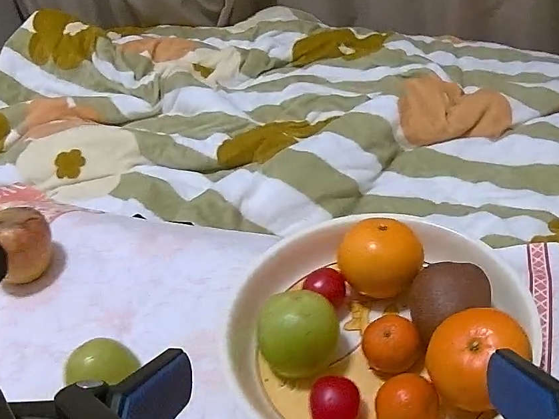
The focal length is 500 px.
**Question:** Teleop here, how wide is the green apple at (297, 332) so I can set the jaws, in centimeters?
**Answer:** 5.1 cm.

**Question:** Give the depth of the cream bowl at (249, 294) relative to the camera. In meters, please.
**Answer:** 0.330 m.

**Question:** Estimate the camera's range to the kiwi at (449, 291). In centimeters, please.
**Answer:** 30.2 cm.

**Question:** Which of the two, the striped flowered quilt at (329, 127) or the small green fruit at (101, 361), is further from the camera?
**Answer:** The striped flowered quilt.

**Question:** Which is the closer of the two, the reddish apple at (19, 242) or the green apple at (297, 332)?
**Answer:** The green apple.

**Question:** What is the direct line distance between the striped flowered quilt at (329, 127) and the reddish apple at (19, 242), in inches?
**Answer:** 21.5 in.

